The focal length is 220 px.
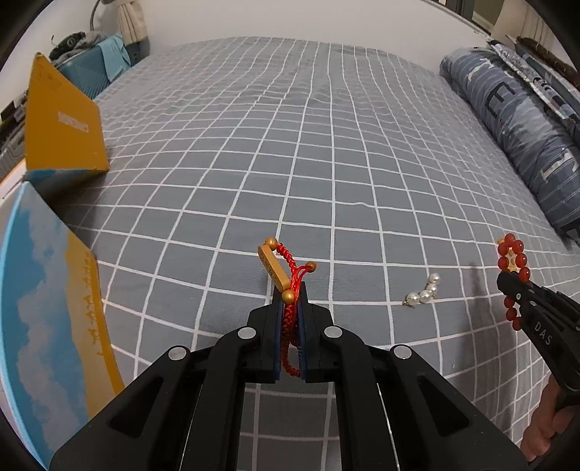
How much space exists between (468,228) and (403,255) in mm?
139

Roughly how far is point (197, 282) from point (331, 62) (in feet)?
2.58

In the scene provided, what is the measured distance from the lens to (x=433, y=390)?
0.140ft

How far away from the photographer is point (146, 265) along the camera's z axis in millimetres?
171

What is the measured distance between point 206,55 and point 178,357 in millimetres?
916

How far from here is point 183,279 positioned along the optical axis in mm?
168

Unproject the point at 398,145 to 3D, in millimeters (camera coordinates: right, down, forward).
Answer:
(192, -160, 329)

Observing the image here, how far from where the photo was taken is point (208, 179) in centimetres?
24.0

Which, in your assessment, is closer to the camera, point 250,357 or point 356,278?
point 250,357

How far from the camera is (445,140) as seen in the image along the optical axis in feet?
1.26

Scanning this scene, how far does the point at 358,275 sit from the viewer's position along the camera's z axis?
18.2cm

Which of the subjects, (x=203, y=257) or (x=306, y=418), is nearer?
(x=306, y=418)

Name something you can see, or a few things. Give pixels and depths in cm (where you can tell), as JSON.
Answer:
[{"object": "yellow lid", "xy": [61, 120]}, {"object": "grey checked bedspread", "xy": [290, 144], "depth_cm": 29.3}]

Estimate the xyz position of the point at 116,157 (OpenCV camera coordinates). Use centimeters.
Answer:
(-29.1, -13.6, 27.4)

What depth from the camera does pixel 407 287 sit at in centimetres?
17.6

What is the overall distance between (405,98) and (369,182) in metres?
0.48

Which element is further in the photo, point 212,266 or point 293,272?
point 212,266

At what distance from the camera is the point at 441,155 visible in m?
0.34
